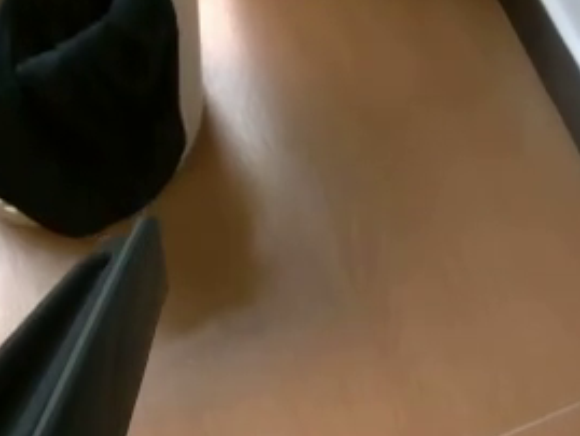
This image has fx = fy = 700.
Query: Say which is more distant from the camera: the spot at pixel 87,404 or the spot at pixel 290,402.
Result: the spot at pixel 290,402
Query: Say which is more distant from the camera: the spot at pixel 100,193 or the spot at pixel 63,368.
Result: the spot at pixel 100,193
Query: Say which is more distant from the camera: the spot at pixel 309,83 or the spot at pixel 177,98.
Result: the spot at pixel 309,83
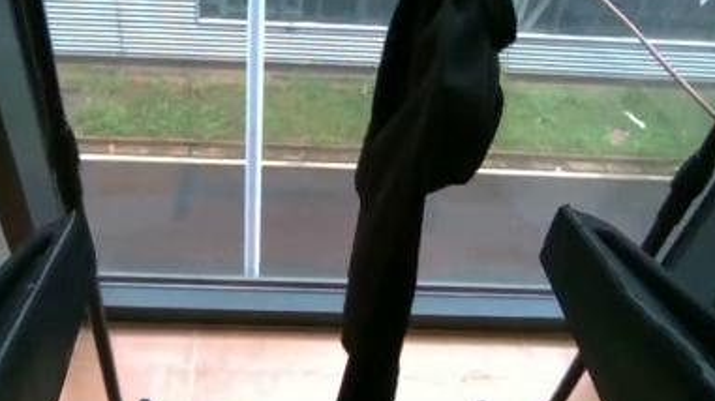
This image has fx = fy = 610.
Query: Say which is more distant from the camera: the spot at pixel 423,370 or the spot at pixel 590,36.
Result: the spot at pixel 423,370
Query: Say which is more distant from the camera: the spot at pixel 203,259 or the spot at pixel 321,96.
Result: the spot at pixel 203,259
